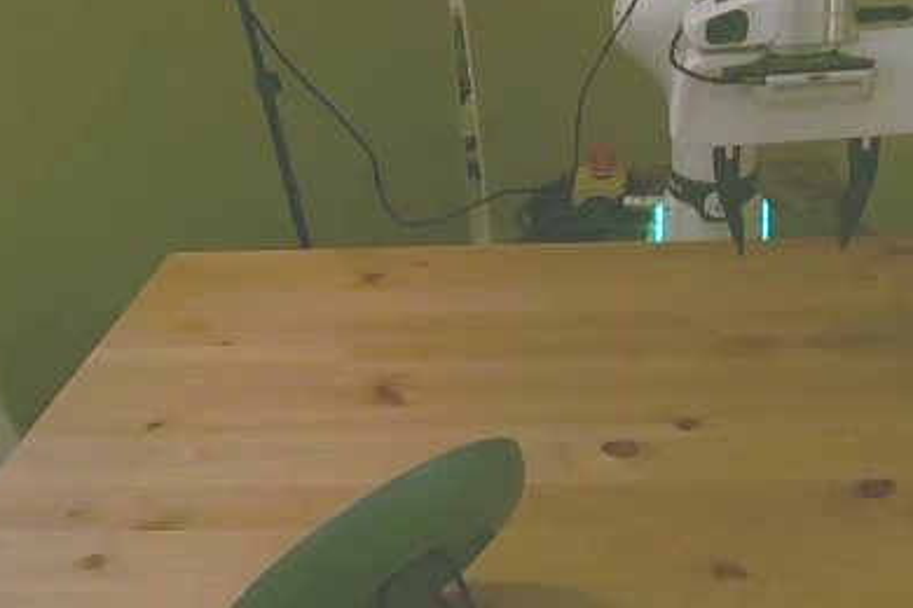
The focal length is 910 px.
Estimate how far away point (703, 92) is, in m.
0.692
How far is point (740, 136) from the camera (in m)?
0.708
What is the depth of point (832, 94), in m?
0.692
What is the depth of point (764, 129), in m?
0.705
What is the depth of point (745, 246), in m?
0.759
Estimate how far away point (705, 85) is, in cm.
68.9
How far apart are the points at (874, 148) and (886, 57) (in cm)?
7.3
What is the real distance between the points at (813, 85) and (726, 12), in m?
0.089
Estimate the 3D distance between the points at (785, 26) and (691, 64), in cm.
7.2
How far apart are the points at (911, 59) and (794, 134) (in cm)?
9.9
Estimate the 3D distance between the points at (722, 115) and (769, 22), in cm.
8.0
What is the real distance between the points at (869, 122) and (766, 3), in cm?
12.9
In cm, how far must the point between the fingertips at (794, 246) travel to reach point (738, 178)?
8.5
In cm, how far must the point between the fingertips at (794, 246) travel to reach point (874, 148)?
10.4
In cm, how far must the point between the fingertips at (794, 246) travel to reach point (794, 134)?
10.6
